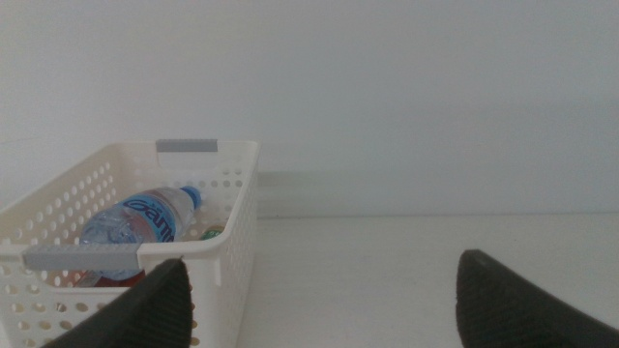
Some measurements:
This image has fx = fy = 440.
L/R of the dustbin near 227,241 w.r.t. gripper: Left.
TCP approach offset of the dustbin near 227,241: 0.168 m.
